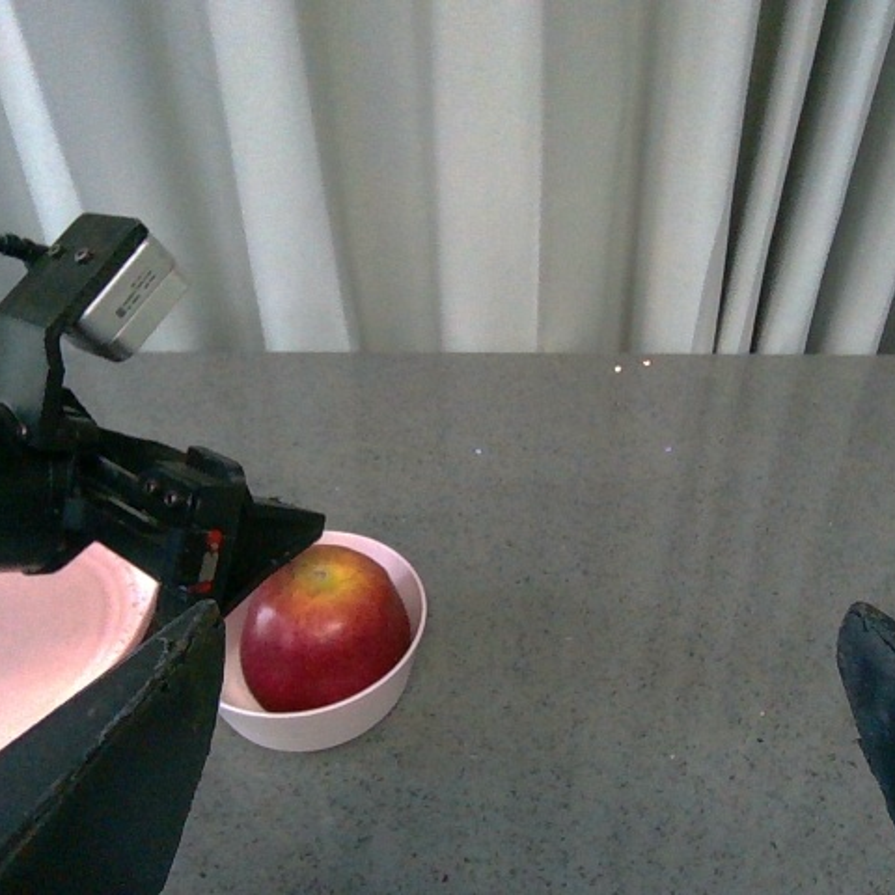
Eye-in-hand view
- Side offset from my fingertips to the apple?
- left 7.3 centimetres
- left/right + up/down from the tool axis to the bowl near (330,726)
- left 7.1 centimetres / down 20.1 centimetres
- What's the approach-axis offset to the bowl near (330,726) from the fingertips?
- 15.1 centimetres
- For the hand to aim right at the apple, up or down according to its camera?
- down
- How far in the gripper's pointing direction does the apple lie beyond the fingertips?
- 17.3 centimetres
